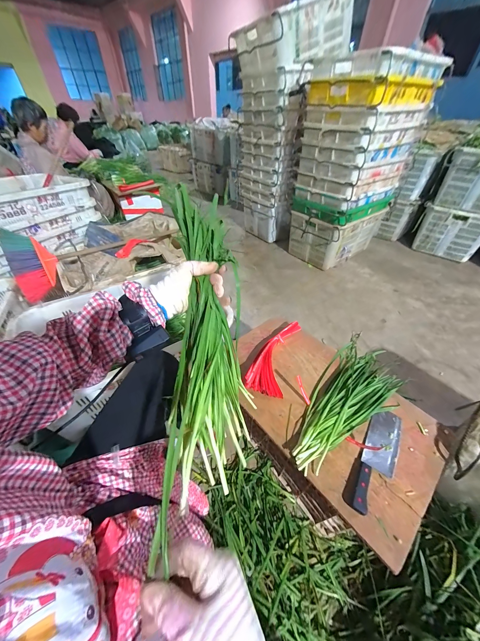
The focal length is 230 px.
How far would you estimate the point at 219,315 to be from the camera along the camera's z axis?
0.41 meters

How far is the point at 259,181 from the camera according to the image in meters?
1.89

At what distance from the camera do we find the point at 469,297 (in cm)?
152.8

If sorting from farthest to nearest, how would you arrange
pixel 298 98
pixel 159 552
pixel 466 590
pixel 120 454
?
pixel 298 98 → pixel 466 590 → pixel 120 454 → pixel 159 552

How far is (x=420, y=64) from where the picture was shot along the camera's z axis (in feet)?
3.49

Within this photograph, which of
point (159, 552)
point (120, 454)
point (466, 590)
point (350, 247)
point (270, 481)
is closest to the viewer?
point (159, 552)

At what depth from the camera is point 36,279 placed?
3.350ft

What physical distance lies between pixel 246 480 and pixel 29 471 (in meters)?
0.66

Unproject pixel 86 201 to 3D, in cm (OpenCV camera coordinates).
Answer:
(-88.6, -68.6, 131.5)

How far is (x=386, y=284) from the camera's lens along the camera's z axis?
164.2cm

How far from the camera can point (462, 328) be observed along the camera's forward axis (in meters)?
1.31

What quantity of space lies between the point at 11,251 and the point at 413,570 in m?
1.81

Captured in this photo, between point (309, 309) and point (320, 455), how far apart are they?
0.99m

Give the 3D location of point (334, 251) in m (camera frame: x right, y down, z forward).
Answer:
(0.676, -0.494, 1.622)

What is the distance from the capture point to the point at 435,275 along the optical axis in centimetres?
170.9

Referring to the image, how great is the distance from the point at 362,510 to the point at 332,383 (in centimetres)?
29.4

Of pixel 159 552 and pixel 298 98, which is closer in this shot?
pixel 159 552

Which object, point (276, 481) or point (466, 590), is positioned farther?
point (276, 481)

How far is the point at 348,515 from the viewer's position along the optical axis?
467 mm

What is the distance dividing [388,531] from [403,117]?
1811 millimetres

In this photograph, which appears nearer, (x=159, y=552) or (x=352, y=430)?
(x=159, y=552)

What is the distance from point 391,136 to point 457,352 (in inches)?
48.42

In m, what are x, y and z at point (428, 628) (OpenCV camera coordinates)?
(0.396, 0.645, 0.477)
